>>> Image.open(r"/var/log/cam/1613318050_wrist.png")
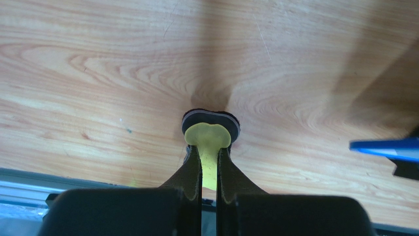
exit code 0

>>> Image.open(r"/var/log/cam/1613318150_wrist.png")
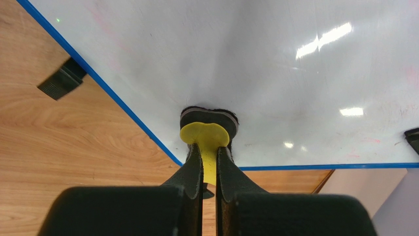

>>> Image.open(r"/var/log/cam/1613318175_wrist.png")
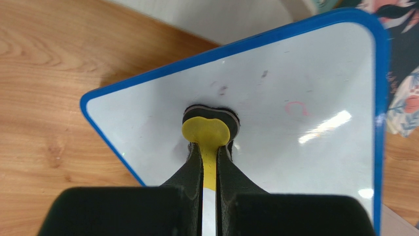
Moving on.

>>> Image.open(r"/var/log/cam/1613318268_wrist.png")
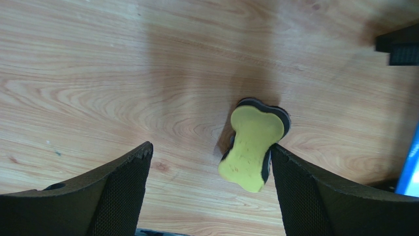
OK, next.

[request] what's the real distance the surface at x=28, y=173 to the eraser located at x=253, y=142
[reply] I'd say 21.6 centimeters.
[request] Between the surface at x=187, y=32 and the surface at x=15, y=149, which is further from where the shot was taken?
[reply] The surface at x=15, y=149 is further away.
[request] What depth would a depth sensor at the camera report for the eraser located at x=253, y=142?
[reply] Roughly 14.5 centimeters.
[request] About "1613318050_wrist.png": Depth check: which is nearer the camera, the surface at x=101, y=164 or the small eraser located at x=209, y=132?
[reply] The closer one is the small eraser located at x=209, y=132.
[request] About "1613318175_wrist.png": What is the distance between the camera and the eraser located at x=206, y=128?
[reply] I'd estimate 13.0 centimeters.
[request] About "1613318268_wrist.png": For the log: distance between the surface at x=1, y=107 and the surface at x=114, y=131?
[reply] The distance is about 8.3 centimeters.
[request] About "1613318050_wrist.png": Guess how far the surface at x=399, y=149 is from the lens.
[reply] I'd say 11.5 centimeters.
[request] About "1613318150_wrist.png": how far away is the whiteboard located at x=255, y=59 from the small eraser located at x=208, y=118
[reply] Estimated: 4.6 centimeters.
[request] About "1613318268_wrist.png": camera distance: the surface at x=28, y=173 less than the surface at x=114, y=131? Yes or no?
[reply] no
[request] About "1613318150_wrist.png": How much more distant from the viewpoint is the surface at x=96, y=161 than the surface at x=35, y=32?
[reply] About 5.2 centimeters.
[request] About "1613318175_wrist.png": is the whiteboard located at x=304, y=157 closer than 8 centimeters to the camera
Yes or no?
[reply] no
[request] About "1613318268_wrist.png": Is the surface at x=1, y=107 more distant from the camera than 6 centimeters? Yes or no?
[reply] yes
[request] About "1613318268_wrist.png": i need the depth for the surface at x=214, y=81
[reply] 14.4 centimeters, roughly.
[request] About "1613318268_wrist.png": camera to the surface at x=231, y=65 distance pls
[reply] Looks like 13.7 centimeters.
